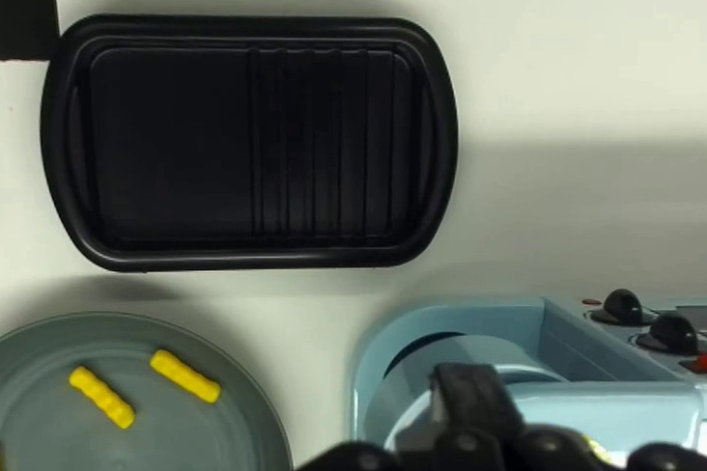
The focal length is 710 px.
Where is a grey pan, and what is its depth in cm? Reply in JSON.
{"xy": [167, 470], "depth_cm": 52.6}
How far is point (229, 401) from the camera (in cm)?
51.0
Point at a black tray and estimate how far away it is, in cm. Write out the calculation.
Location: (248, 134)
Opposite edges: (42, 143), (456, 143)
Size in the image = 456 - 42 = 414 px
Physical size ≈ 26.2 cm
Depth = focal length · physical size / size in the image = 710 · 26.2 / 414 = 44.9 cm
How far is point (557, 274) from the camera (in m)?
0.510
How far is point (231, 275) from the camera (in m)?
0.492
